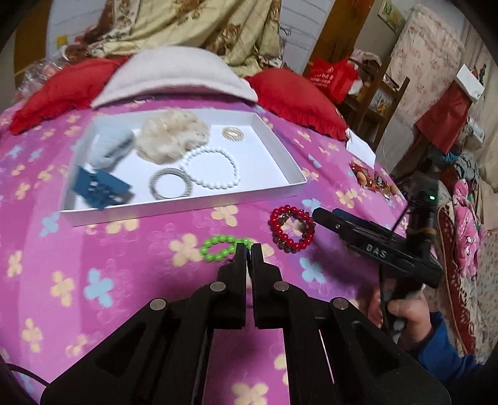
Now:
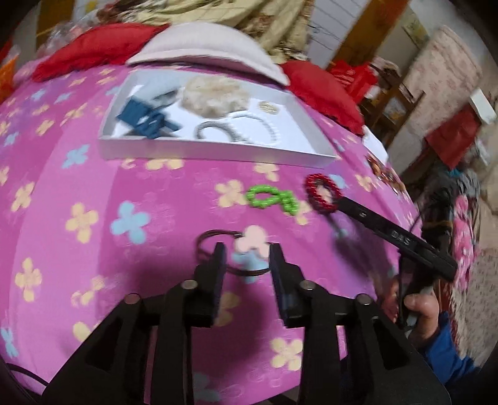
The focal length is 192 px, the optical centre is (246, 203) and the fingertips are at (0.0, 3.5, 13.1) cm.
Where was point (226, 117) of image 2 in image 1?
[182, 159]
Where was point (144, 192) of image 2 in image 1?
[106, 258]
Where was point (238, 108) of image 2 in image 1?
[195, 145]
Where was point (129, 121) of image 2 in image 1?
[81, 192]
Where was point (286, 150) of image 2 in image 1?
[242, 192]
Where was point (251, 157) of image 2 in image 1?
[207, 204]
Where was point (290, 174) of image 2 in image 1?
[253, 213]
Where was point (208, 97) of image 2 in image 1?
[158, 143]
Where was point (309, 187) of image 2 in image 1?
[274, 225]
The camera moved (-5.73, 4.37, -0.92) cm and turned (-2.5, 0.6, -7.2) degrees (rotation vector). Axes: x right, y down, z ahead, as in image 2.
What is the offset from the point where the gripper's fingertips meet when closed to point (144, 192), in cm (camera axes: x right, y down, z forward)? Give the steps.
Same point in image 1: (106, 258)
Lens distortion: too large to triangulate
Depth by eye ≈ 16.9 cm
Right of the camera ≈ -9.9 cm
Down from the camera ≈ -1.1 cm
From the fingertips = (right, down, depth) - fingertips = (-9.9, -1.1, 16.9) - (0.0, 3.5, 13.1) = (-9.9, -4.6, 3.8) cm
If I closed now, would that point be between the fingertips? no
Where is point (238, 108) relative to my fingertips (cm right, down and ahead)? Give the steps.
Same point in image 1: (195, 145)
Lens distortion: small
With the camera's turn undone = (195, 145) rotated by (2.5, -0.6, 7.2) degrees = (200, 129)
Disparity in x = 200 - 238 = -38 px
Pixels from centre = 200 - 246 = -46 px
Depth = (focal length · move right - pixels from centre · move ahead) / disparity = (192 · (-5.73) - (-46) · (-0.92)) / (-38) = (-1100.16 - 42.32) / (-38) = -1142.48 / (-38) = 30.1 cm
Right of the camera ≈ -1.4 cm
Down from the camera ≈ -16.4 cm
From the fingertips = (right, down, depth) - fingertips = (-1.4, -16.4, 30.1) - (0.0, 3.5, 13.1) = (-1.4, -19.9, 17.0) cm
If I closed now, would that point be between the fingertips? no
